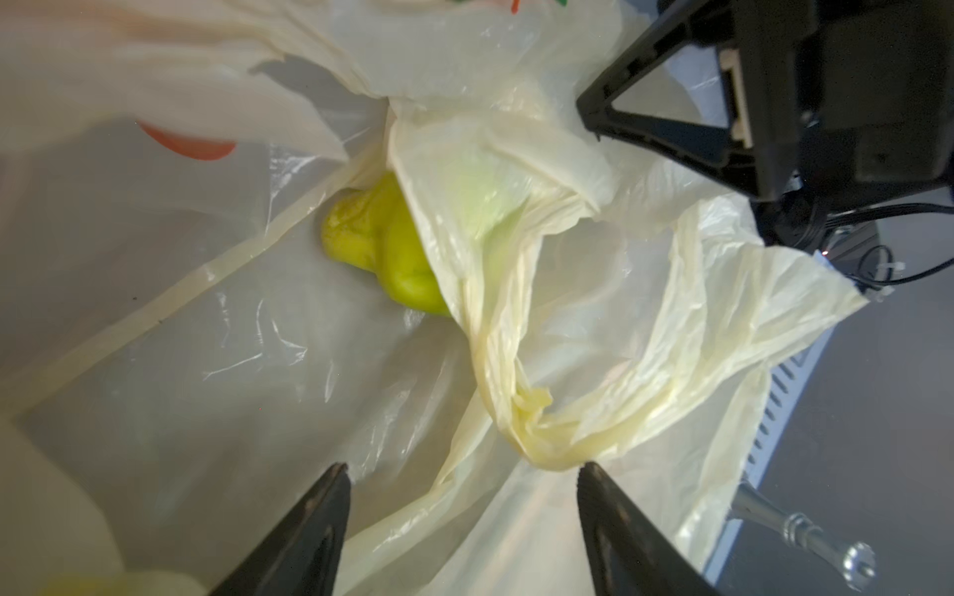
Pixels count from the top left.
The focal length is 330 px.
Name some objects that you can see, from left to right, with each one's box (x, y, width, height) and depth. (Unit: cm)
white perforated metal rail: [704, 329, 129, 256], 23.6 cm
metal rod: [731, 481, 145, 111], 14.2 cm

